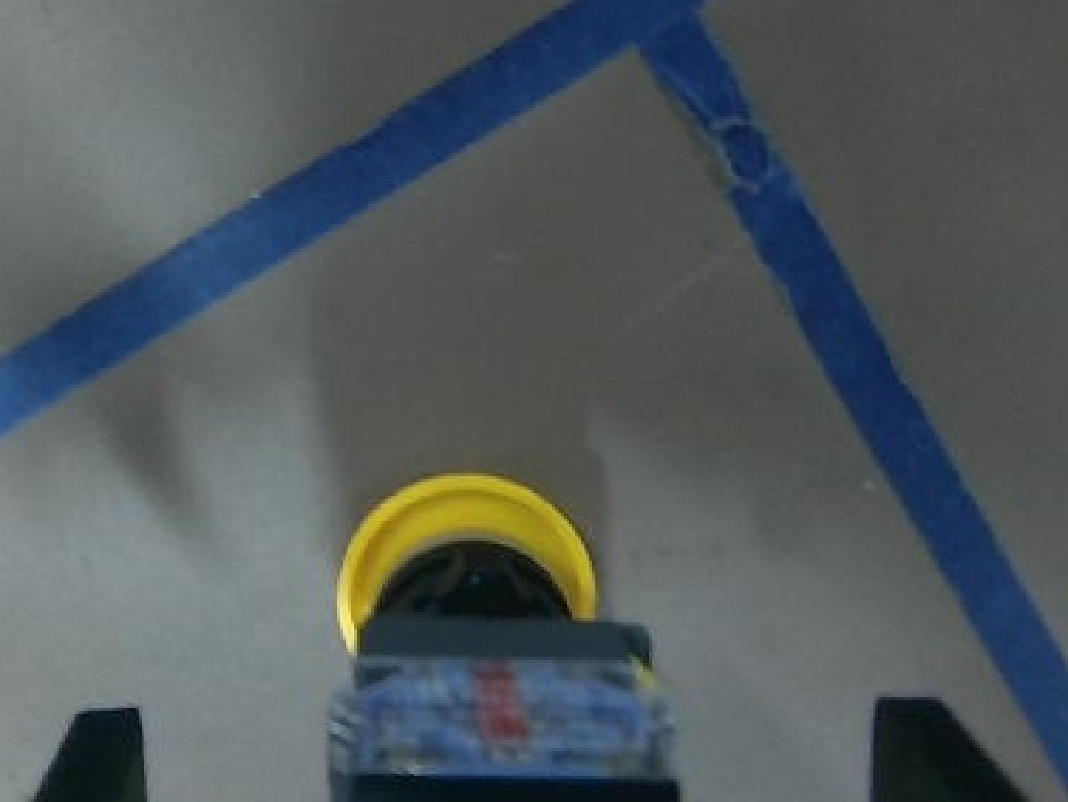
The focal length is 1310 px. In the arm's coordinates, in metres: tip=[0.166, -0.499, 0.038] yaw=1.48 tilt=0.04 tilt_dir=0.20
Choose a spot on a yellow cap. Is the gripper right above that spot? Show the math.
Yellow cap: pixel (443, 508)
Spot straight below the gripper: (500, 743)
Gap right in the image ≈ -0.006 m
Gap up in the image ≈ 0.017 m
Image right, in the arm's axes = (cos(yaw), sin(yaw)) = (cos(1.48), sin(1.48)) = (0.091, 0.996)
Image up, in the arm's axes = (-sin(yaw), cos(yaw)) = (-0.996, 0.091)
Move = gap right × image right + gap up × image up = -0.006 × (0.091, 0.996) + 0.017 × (-0.996, 0.091) = (-0.017, -0.004) m
Target = tip + move = (0.166, -0.499) + (-0.017, -0.004) = (0.149, -0.503) m
Length of the move = √((-0.017)² + (-0.004)²) = 0.017 m
Lined up (within 0.02 m)? 0.017 < 0.02, so yes
